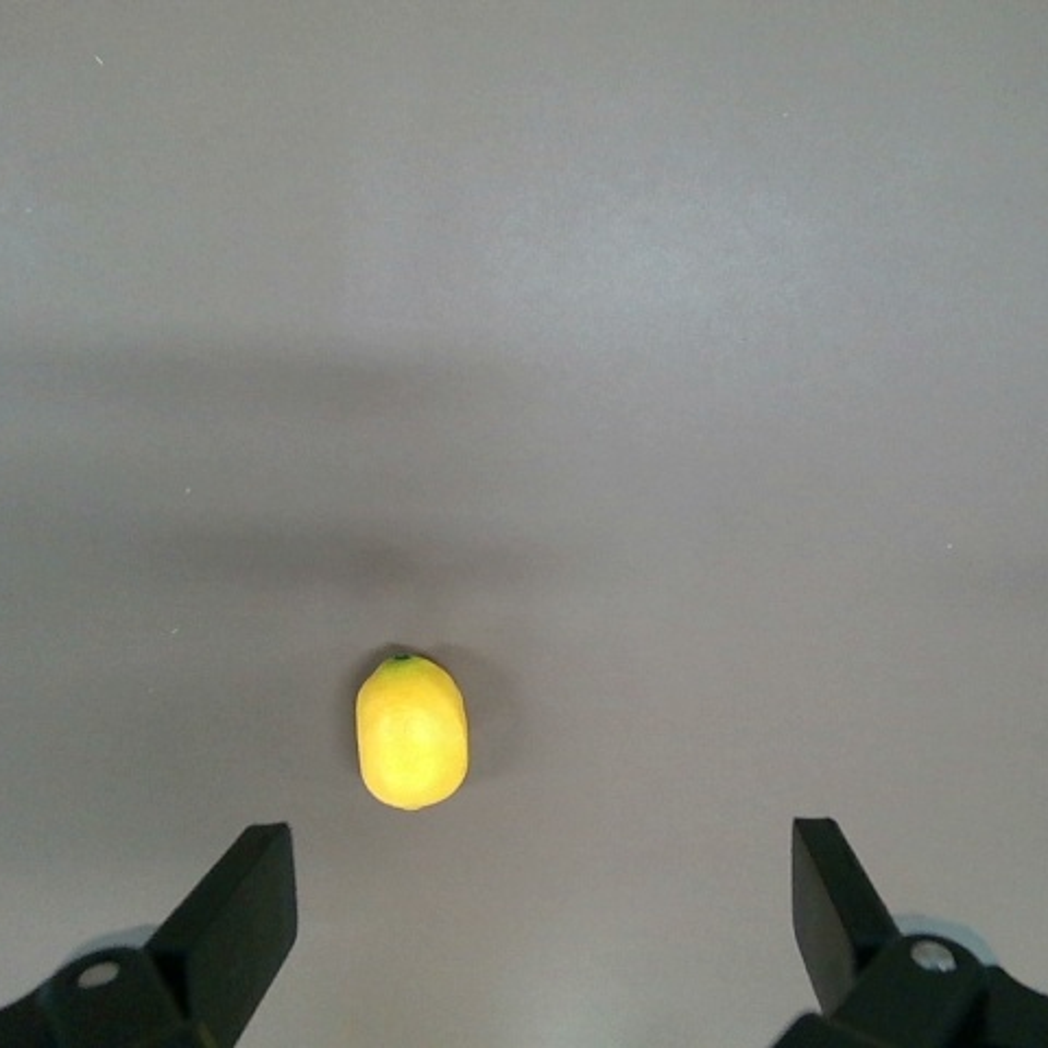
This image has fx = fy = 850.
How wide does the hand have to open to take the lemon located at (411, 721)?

60 millimetres.

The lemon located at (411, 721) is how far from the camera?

453 millimetres.

